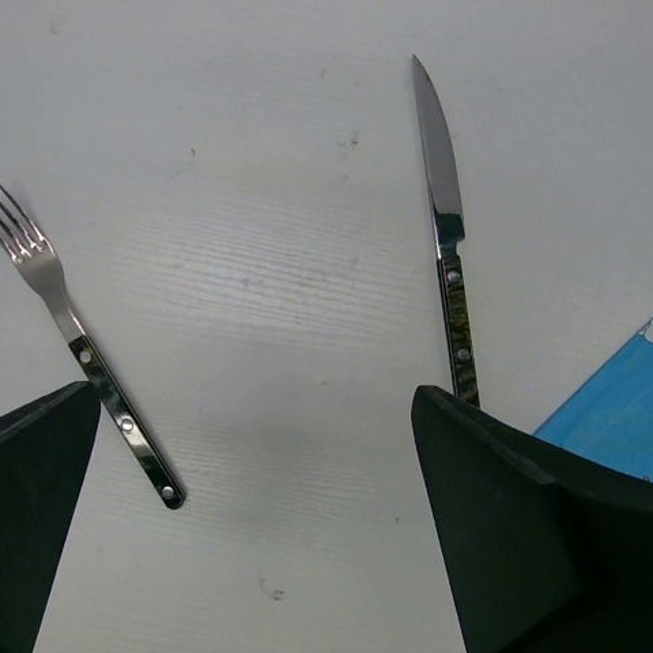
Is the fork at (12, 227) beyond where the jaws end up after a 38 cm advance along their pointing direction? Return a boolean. false
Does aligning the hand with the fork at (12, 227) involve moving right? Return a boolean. false
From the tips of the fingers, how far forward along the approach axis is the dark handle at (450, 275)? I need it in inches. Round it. Ignoring sideways offset, the dark handle at (450, 275) is ahead of the fingertips along the gripper's pointing direction by 6 in.
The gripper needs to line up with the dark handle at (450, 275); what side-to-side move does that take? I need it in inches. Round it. The horizontal offset in the image from the tool tip to the dark handle at (450, 275) is 4 in right.
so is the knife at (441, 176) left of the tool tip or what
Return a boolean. false
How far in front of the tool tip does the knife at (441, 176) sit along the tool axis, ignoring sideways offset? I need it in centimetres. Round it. The remaining forward travel before the fingers are even with the knife at (441, 176) is 19 cm.
